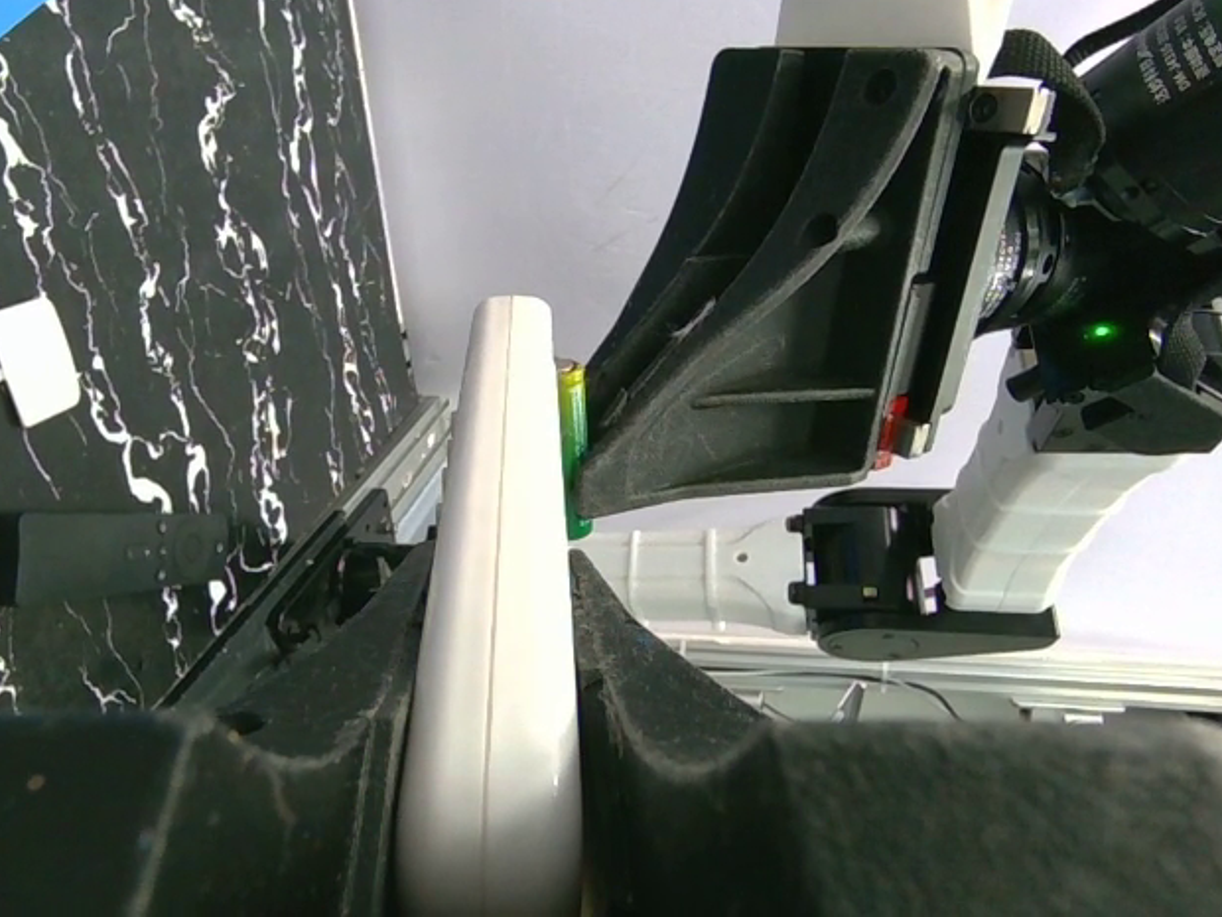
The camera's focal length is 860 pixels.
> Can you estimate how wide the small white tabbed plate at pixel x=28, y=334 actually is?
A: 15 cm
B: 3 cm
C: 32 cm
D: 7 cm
B: 3 cm
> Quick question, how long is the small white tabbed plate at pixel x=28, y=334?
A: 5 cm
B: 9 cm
A: 5 cm
